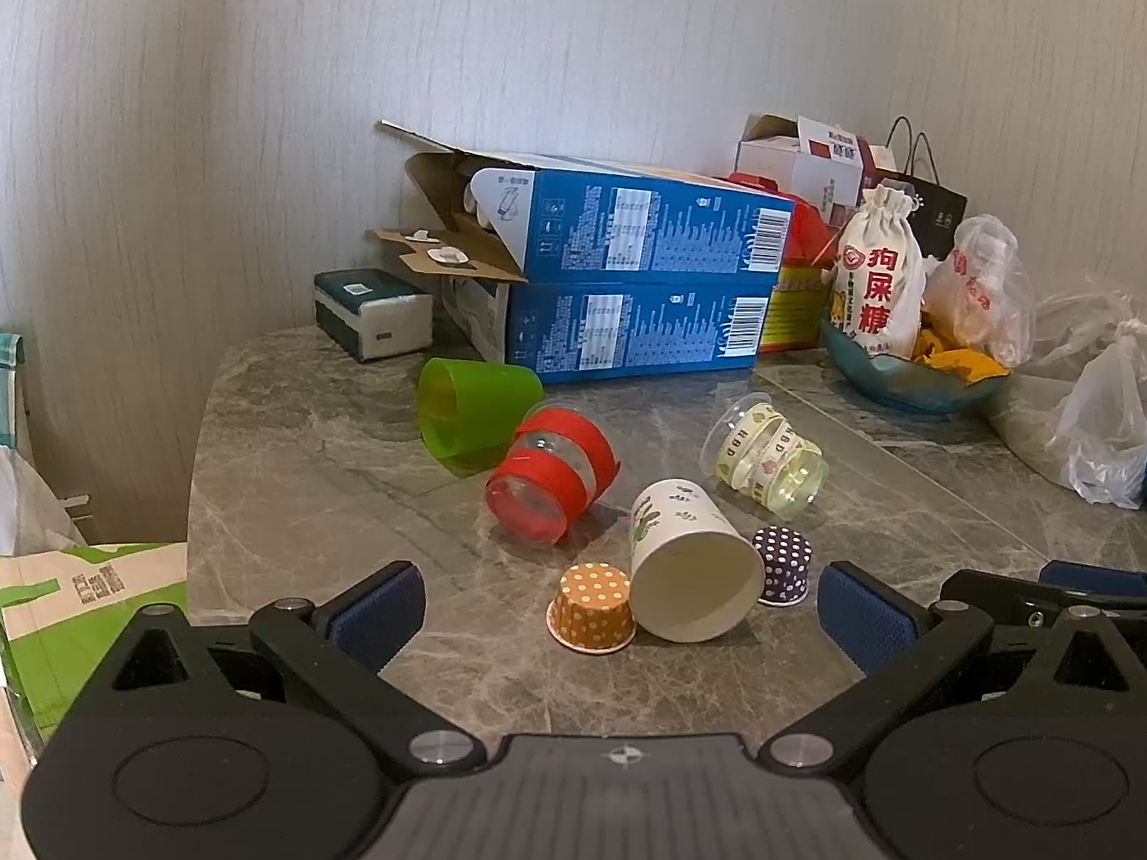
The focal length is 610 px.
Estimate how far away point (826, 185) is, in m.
0.833
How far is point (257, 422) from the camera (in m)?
0.452
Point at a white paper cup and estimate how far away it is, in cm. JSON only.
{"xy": [690, 559], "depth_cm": 29.6}
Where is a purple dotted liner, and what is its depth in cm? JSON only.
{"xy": [781, 565], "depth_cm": 34.3}
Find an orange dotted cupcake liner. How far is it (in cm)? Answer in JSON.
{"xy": [592, 608], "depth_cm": 29.3}
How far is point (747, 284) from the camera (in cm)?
64.6
